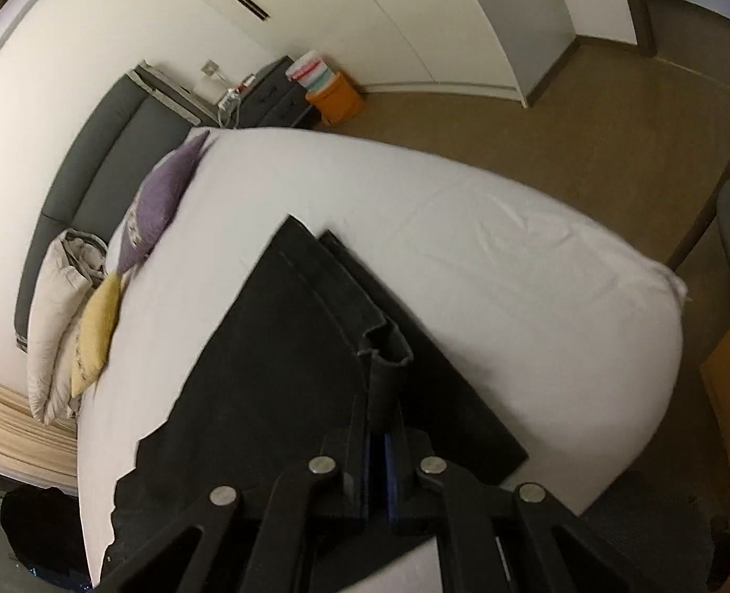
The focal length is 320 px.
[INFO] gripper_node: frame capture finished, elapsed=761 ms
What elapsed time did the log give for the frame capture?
761 ms

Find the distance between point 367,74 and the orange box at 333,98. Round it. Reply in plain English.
Around 0.22 metres.

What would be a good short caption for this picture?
Gripper handling dark fabric on a bed

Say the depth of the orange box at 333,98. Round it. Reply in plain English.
Around 1.48 metres.

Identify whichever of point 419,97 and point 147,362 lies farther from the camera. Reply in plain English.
I'd go with point 419,97.

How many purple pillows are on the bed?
One

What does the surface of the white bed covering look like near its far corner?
It is plain white with some soft wrinkles.

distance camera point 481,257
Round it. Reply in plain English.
Point 481,257 sits about 0.17 metres away.

